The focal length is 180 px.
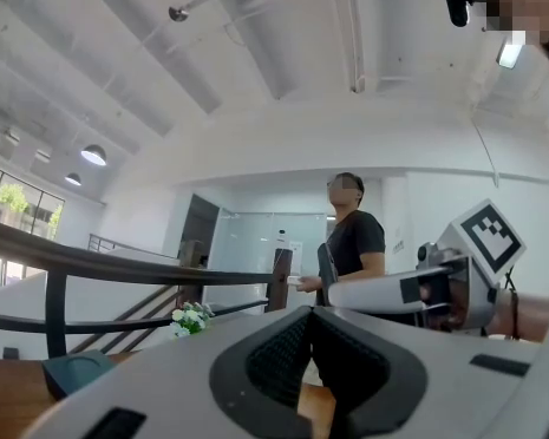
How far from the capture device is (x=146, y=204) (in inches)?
134.05

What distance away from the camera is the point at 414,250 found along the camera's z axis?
1.27 m

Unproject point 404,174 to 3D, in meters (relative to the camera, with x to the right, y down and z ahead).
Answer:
(1.347, -0.495, 1.536)

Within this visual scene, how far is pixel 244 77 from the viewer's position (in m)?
2.34

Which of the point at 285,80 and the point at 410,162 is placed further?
the point at 285,80

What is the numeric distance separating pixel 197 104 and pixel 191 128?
60.5 centimetres

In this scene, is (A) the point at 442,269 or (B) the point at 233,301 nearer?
(A) the point at 442,269

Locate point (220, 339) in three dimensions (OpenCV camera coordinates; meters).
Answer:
(-0.026, 0.053, 0.071)

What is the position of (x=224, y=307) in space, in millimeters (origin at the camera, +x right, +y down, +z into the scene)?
(-314, 531, 1024)

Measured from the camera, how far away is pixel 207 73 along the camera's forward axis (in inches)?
92.99

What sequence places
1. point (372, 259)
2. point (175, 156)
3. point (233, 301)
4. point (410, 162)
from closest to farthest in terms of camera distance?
point (372, 259) → point (410, 162) → point (175, 156) → point (233, 301)

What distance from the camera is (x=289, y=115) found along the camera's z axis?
2.30m

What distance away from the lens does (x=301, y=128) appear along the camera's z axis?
2124mm

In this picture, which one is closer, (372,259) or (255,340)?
(255,340)

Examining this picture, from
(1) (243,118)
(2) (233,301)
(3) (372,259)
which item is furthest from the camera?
(2) (233,301)

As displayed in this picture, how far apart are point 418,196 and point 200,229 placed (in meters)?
4.22

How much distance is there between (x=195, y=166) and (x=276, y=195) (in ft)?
5.96

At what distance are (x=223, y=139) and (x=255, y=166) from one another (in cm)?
95.8

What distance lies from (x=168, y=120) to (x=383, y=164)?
13.503ft

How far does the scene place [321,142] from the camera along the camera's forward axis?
1.93m

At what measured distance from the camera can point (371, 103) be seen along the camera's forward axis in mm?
1850

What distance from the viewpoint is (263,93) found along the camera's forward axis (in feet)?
7.98

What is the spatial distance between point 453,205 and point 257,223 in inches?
141.93
